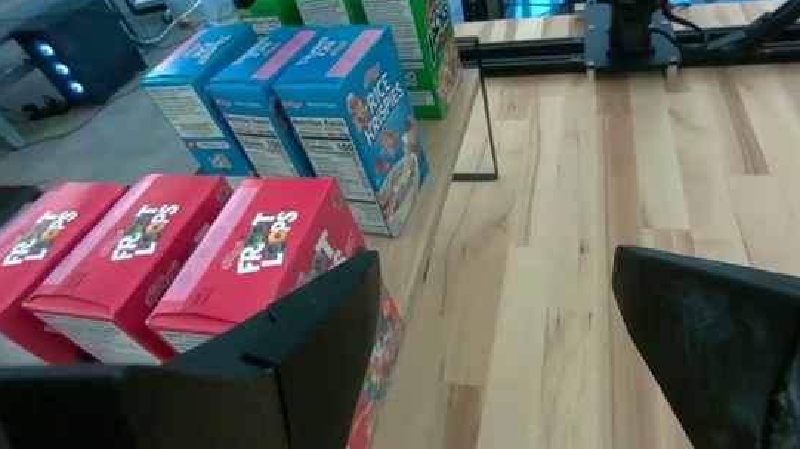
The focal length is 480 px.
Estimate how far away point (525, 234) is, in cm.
50.2
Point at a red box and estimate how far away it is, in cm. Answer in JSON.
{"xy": [284, 234], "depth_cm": 17.5}
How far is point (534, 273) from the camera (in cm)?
46.4
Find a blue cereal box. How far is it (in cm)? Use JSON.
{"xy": [339, 87], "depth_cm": 25.2}
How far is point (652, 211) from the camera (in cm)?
49.3
